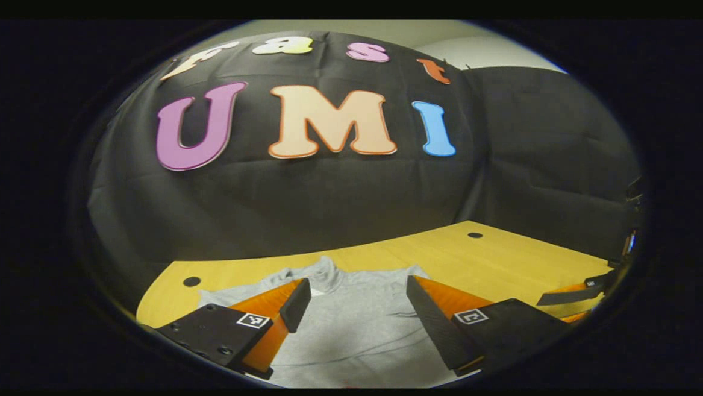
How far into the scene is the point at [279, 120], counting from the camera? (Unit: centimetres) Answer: 40.6 centimetres.
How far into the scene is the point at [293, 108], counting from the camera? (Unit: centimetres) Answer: 41.2 centimetres.
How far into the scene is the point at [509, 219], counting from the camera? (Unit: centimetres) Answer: 57.3 centimetres.
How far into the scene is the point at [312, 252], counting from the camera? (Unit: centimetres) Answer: 52.5 centimetres.
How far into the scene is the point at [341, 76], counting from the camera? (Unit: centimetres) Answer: 44.7 centimetres.
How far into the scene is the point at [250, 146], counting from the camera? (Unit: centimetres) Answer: 39.1 centimetres.
